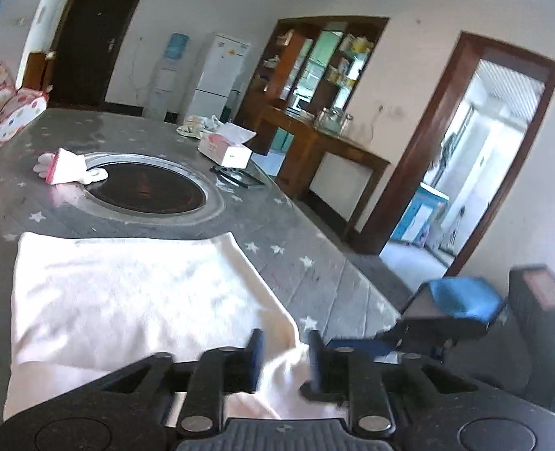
Q: Which one is deeper in the image, the spot at pixel 542,323 or the spot at pixel 311,234?
[A] the spot at pixel 311,234
[B] the spot at pixel 542,323
A: [A]
Q: Along the viewing direction, how far away is the spot at pixel 59,278?
[A] 0.51 m
[B] 0.24 m
[C] 0.74 m
[D] 0.35 m
A: [B]
Q: does the spot at pixel 270,90 sit further than 10 m away from the lens
[A] Yes
[B] No
A: [B]
Q: Kindly provide the distance between the spot at pixel 188,112 and the spot at pixel 164,157.
[A] 7.68 m
[B] 3.54 m
[C] 16.66 m
A: [B]
Q: Say which is nearer to the lens: the spot at pixel 444,336 or the spot at pixel 164,157.
[A] the spot at pixel 444,336
[B] the spot at pixel 164,157
A: [A]
Q: What is the depth value of the spot at pixel 188,112?
[A] 0.43 m
[B] 1.83 m
[C] 3.80 m
[D] 0.88 m
A: [C]
Q: Determine the distance from the spot at pixel 542,323 to the spot at pixel 59,278.
[A] 0.40 m
[B] 0.19 m
A: [A]
